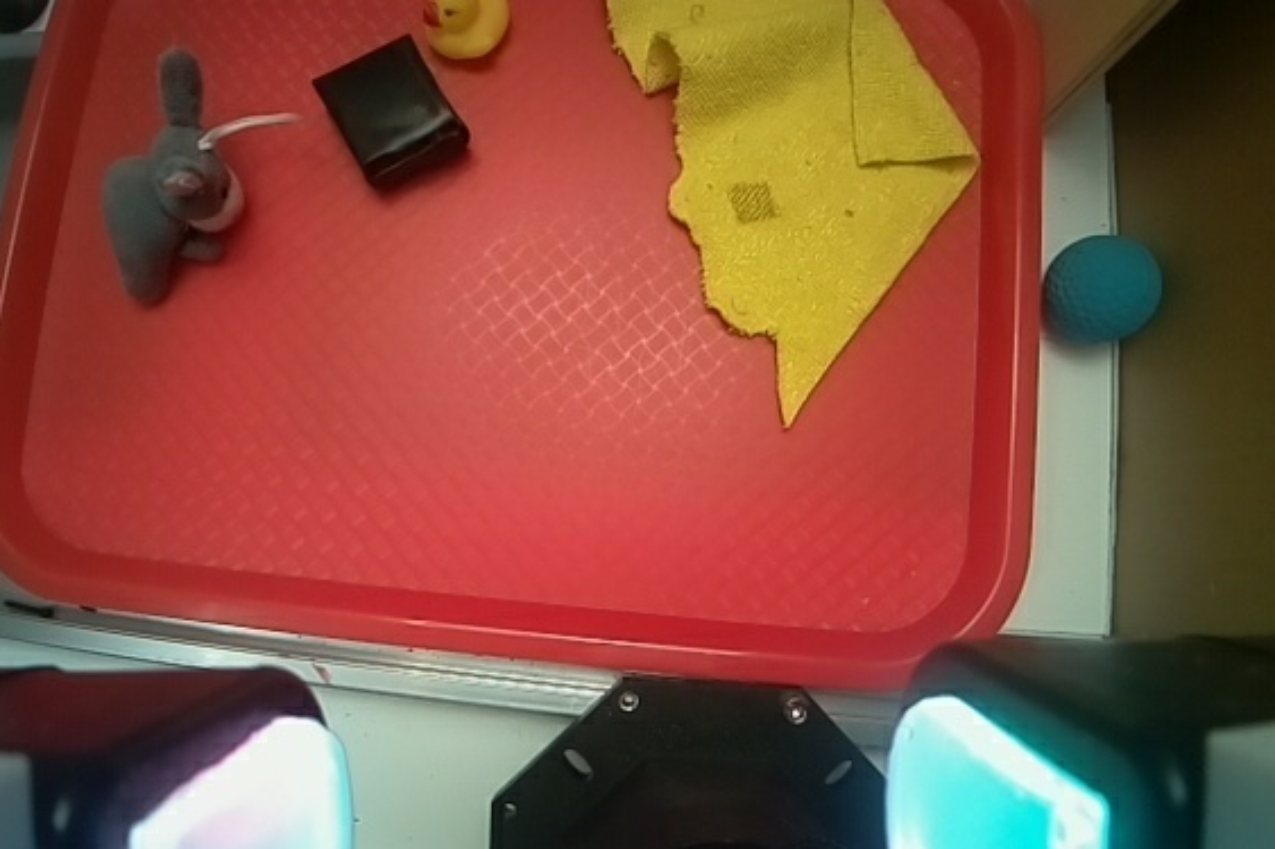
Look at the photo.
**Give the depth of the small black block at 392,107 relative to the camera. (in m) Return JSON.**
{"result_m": 0.283}

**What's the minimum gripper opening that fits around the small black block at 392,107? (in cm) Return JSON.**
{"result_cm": 4.2}

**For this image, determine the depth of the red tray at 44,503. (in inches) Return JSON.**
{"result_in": 11.8}

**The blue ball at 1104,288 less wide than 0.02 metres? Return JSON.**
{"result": false}

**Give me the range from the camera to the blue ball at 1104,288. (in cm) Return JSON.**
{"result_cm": 26.8}

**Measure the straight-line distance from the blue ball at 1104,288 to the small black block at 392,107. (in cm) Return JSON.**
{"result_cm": 27.8}

